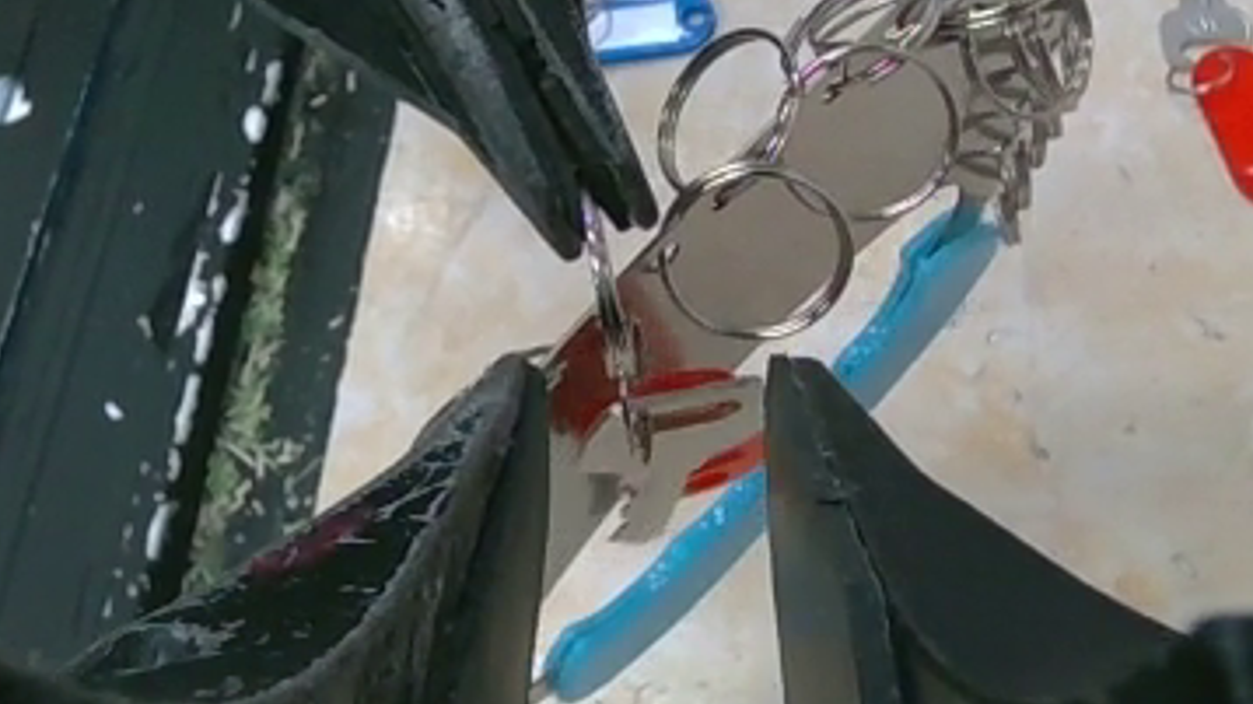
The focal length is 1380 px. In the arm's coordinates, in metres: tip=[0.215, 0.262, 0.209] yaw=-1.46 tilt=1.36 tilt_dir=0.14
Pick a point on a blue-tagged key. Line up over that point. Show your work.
Blue-tagged key: pixel (649, 19)
Spot straight below the gripper: (683, 434)
Gap right in the picture: about -0.035 m
Gap up in the picture: about 0.186 m
Picture right, in the arm's axes = (cos(yaw), sin(yaw)) = (cos(-1.46), sin(-1.46)) = (0.111, -0.994)
Picture up, in the arm's axes = (-sin(yaw), cos(yaw)) = (0.994, 0.111)
Move = gap right * picture right + gap up * picture up = -0.035 * (0.111, -0.994) + 0.186 * (0.994, 0.111) = (0.181, 0.055) m
New position = tip + move = (0.215, 0.262) + (0.181, 0.055) = (0.396, 0.317) m
Length of the move = sqrt(0.181^2 + 0.055^2) = 0.189 m
Lined up already (within 0.02 m)? 0.189 >= 0.02, so no
